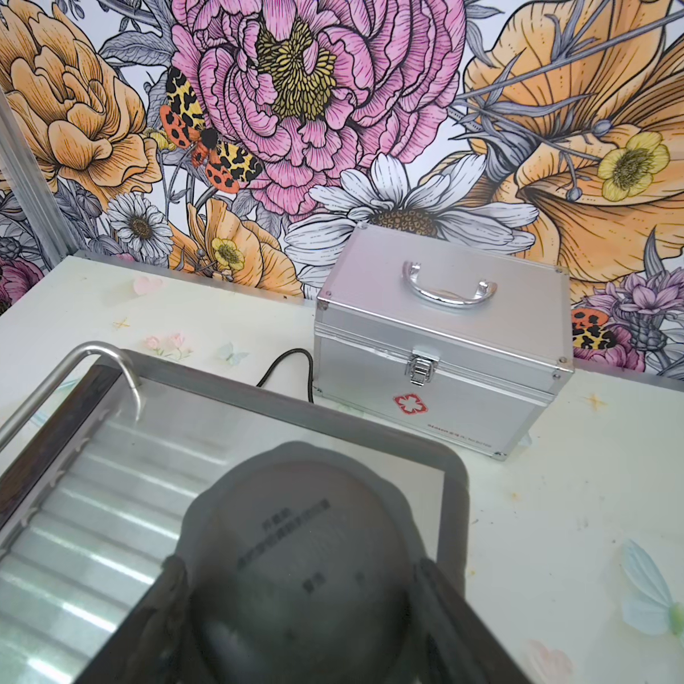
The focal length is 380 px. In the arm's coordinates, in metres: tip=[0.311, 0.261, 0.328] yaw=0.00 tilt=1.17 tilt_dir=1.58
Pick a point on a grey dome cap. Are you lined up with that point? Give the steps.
Grey dome cap: pixel (296, 533)
Going straight down, the gripper lands at: (302, 576)
Offset right in the image ≈ -0.001 m
Offset up in the image ≈ 0.008 m
Image right, in the arm's axes = (cos(yaw), sin(yaw)) = (cos(0.00), sin(0.00)) = (1.000, 0.000)
Image up, in the arm's axes = (-sin(yaw), cos(yaw)) = (0.000, 1.000)
Move = offset right * image right + offset up * image up = -0.001 * (1.000, 0.000) + 0.008 * (0.000, 1.000) = (-0.001, 0.008) m
Target = tip + move = (0.311, 0.261) + (-0.001, 0.008) = (0.310, 0.269) m
Length of the move = sqrt((-0.001)^2 + 0.008^2) = 0.008 m
Lined up (within 0.02 m)? 0.008 < 0.02, so yes
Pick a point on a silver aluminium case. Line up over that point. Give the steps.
Silver aluminium case: pixel (444, 342)
Going straight down, the gripper lands at: (302, 576)
Offset right in the image ≈ 0.142 m
Offset up in the image ≈ 0.242 m
Image right, in the arm's axes = (cos(yaw), sin(yaw)) = (cos(0.00), sin(0.00)) = (1.000, 0.000)
Image up, in the arm's axes = (-sin(yaw), cos(yaw)) = (0.000, 1.000)
Move = offset right * image right + offset up * image up = 0.142 * (1.000, 0.000) + 0.242 * (0.000, 1.000) = (0.142, 0.242) m
Target = tip + move = (0.311, 0.261) + (0.142, 0.242) = (0.453, 0.503) m
Length of the move = sqrt(0.142^2 + 0.242^2) = 0.281 m
Lined up to begin with (within 0.02 m)? 0.281 >= 0.02, so no
